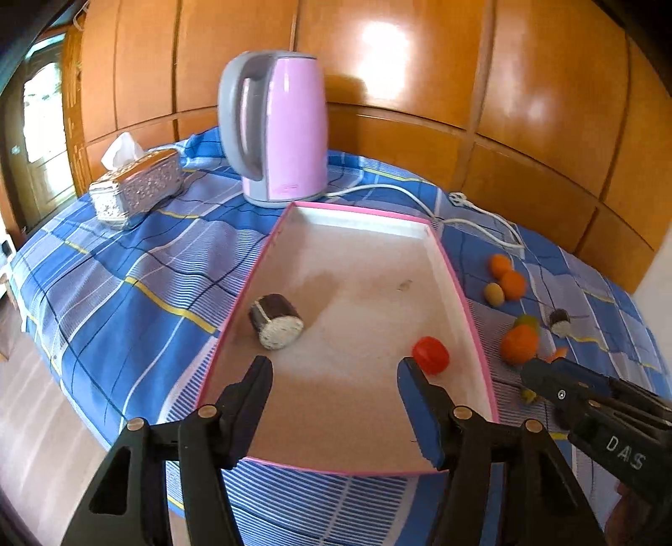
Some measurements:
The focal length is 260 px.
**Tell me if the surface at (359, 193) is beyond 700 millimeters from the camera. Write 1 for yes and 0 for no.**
0

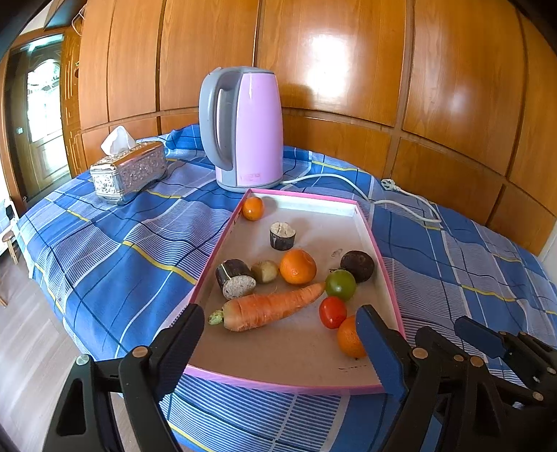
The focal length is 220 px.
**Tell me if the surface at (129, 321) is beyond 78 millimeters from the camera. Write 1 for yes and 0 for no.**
1

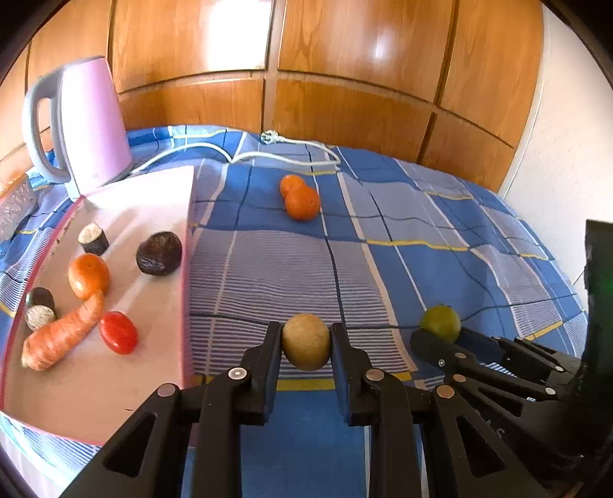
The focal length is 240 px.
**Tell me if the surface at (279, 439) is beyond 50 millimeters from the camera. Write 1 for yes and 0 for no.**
1

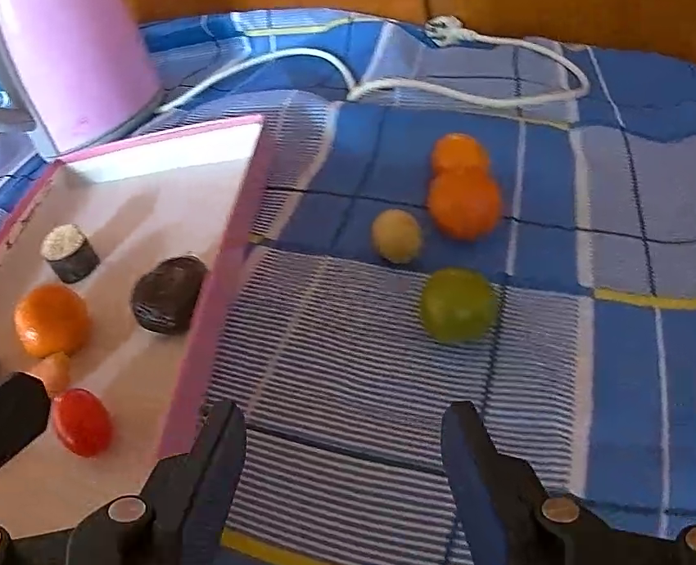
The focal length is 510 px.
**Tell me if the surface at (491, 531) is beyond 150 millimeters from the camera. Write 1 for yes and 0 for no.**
0

